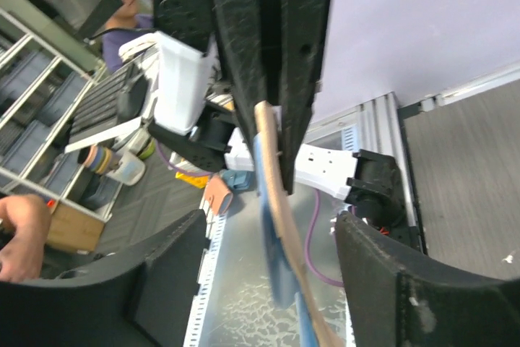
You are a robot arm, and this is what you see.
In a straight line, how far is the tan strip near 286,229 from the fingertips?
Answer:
1.5 centimetres.
